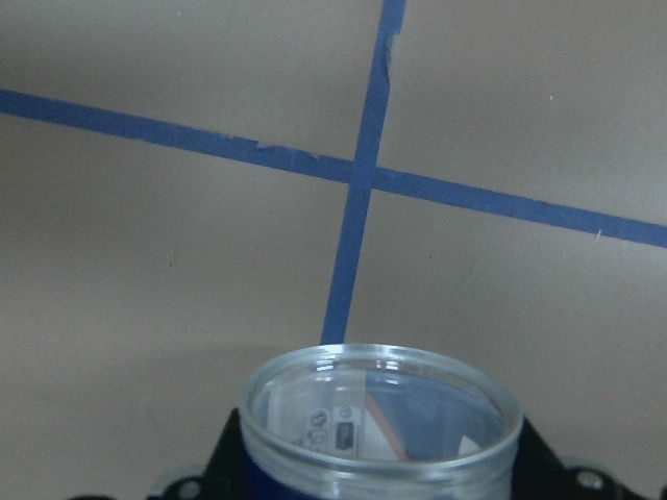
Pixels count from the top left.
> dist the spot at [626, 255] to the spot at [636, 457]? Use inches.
About 4 inches, straight-line.
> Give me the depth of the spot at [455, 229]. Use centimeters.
That's 21 centimeters.
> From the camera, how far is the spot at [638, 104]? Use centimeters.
The depth is 22 centimeters.
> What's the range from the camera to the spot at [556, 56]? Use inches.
It's roughly 9 inches from the lens.
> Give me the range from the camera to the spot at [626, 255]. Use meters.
0.22 meters.
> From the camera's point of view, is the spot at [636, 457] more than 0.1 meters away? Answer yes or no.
Yes.
